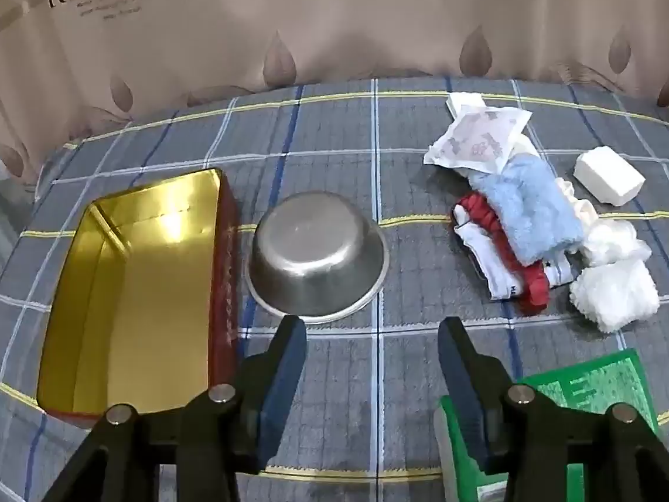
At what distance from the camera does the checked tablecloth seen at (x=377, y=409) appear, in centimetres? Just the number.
22.4
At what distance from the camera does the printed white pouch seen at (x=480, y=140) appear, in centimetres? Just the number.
31.3
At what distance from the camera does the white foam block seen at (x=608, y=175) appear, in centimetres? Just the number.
33.3
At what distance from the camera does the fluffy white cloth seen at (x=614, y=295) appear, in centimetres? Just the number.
22.9
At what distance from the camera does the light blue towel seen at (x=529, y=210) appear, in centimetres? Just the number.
26.8
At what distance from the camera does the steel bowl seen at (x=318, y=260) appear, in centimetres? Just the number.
26.4
